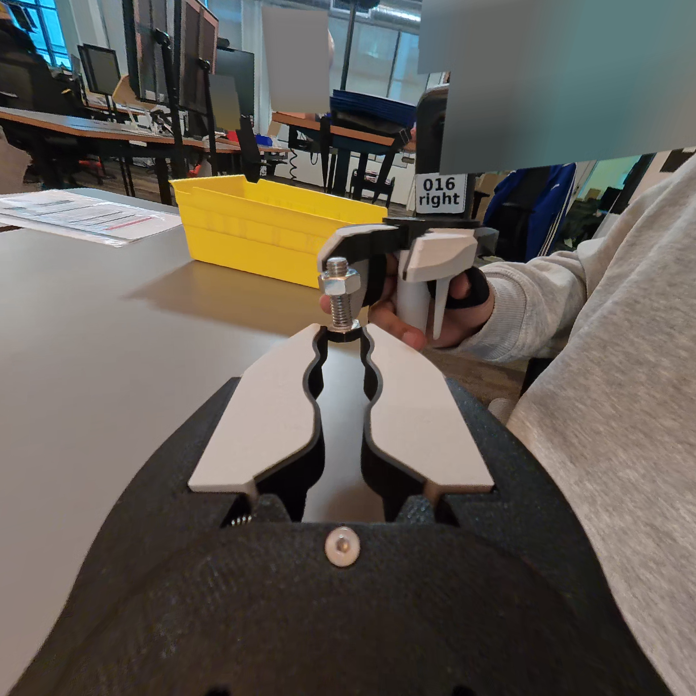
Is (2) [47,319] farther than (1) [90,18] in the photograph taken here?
No

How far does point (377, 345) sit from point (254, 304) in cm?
29.1

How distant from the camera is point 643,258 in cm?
21.5

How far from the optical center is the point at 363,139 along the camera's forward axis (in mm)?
1422

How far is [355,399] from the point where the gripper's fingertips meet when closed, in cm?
12.7

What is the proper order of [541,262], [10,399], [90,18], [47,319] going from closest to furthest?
[10,399] < [47,319] < [541,262] < [90,18]

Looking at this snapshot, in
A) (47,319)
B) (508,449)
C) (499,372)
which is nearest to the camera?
(508,449)

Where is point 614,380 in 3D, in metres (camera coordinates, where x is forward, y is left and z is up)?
(0.197, -0.179, -0.022)

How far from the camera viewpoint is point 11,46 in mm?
2407

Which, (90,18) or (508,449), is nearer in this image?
(508,449)

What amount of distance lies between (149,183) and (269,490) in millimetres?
5458

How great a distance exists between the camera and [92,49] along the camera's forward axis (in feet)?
7.823

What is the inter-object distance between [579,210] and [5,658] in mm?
5525

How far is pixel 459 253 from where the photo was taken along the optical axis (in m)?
0.139

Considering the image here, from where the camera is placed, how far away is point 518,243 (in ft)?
6.782

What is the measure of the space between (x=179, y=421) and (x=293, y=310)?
0.649ft

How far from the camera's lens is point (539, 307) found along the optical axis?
11.19 inches

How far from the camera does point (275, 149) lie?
363.9 centimetres

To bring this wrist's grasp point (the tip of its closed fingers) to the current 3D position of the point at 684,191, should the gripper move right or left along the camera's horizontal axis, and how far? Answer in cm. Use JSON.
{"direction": "right", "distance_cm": 24.0}

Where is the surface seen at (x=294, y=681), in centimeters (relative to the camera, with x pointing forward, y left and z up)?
(3.7, 0.7, -4.3)

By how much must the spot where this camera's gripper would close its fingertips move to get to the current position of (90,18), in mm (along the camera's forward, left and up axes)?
(4645, 4223, 5398)

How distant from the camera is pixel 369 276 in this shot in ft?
0.652

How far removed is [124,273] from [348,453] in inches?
14.58

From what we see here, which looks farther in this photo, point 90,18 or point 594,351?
point 90,18

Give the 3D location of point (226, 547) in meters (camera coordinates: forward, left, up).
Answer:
(0.050, 0.021, -0.034)

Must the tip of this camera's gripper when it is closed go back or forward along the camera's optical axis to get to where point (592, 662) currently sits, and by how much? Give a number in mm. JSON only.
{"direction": "back", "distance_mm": 106}

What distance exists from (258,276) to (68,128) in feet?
6.992
